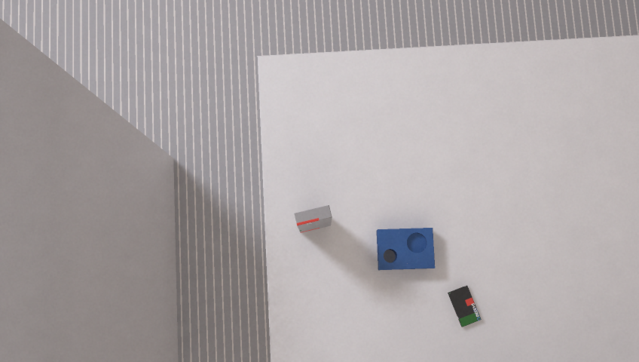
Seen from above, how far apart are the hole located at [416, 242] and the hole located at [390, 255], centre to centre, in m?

0.042

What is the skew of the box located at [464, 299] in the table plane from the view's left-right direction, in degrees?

69

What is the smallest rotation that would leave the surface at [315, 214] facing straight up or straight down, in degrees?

0

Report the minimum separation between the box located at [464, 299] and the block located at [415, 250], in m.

0.040

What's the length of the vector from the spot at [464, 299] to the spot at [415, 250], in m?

0.098

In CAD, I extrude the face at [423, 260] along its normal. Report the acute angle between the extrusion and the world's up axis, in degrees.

0

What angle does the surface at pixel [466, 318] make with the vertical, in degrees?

90

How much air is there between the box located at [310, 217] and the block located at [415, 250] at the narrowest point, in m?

0.066

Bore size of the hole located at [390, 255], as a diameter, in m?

0.019

